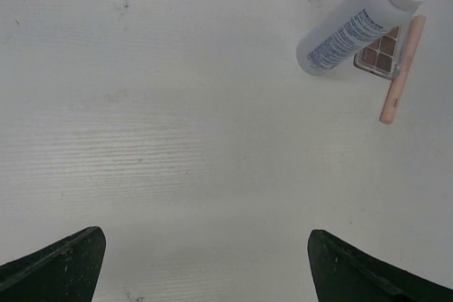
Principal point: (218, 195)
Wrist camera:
1. How is the palette positioned relative to the camera? Give its x, y, z in inches, where the axes are x right, y up, z backward.
(6.9, 5.9, -14.9)
2. Measured from the gripper fingertips, where does the white bottle sit? Use inches and the camera axes x right, y up, z backward, and give x, y, z.
(4.8, 6.0, -3.7)
